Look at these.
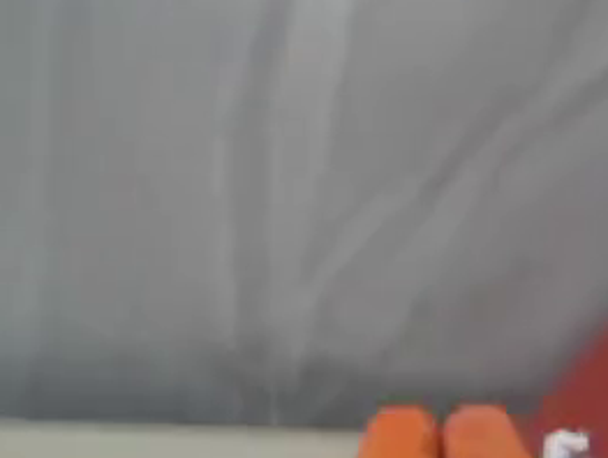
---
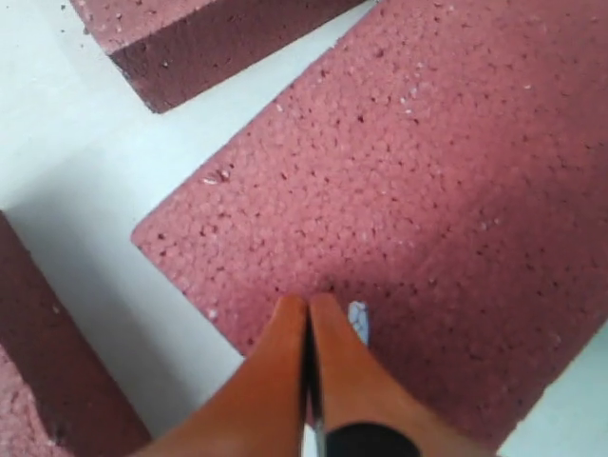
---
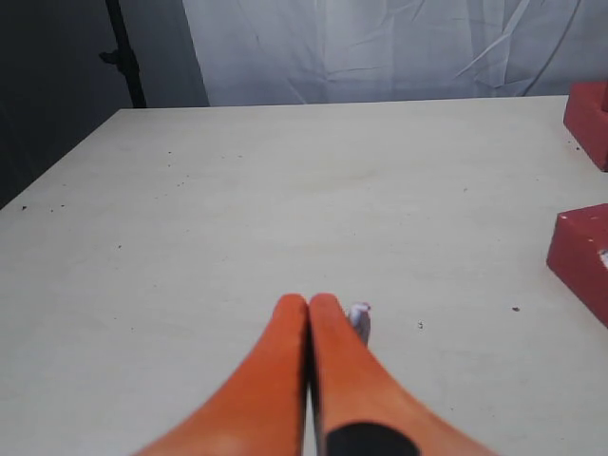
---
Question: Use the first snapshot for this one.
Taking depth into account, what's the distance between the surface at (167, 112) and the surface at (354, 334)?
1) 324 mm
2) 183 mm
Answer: 2

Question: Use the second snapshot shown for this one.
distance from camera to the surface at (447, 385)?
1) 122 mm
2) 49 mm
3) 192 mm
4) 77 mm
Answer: 1

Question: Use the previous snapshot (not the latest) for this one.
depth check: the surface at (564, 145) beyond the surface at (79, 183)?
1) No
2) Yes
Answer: 1

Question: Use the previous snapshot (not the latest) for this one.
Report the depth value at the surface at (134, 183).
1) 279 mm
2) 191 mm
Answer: 2

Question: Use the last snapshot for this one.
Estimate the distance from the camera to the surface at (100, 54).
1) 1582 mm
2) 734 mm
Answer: 2

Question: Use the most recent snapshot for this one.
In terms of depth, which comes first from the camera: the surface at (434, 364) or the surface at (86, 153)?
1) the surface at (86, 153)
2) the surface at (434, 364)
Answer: 2

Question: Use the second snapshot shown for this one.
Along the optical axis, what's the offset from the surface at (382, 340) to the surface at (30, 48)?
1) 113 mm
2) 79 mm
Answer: 2

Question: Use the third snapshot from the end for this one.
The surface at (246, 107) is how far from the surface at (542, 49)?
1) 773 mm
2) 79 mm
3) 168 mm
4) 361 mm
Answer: 3

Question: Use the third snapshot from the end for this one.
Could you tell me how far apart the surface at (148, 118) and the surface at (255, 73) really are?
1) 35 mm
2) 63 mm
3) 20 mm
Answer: 2

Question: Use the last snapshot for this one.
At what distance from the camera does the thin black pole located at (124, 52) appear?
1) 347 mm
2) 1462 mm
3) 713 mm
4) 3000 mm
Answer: 3

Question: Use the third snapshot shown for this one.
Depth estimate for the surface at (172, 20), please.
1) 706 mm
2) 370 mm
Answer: 1

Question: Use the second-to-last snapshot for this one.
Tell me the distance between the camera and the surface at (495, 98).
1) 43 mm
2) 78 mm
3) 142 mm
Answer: 3

